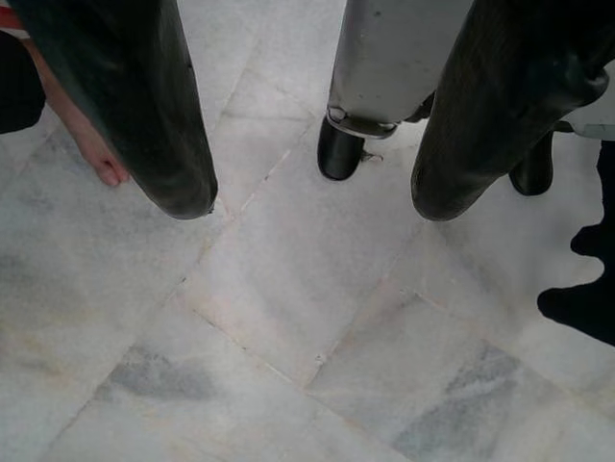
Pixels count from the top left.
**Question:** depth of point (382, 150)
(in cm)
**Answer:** Point (382, 150) sits about 60.9 centimetres away.

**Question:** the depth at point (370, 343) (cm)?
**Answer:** Roughly 63.0 centimetres from the viewpoint.

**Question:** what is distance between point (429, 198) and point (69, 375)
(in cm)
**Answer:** That's roughly 70.8 centimetres.

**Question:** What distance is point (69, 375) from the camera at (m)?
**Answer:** 0.617 metres or so.

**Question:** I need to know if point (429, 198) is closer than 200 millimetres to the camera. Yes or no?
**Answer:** yes

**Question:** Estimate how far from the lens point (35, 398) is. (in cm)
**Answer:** Roughly 61.6 centimetres from the viewpoint.

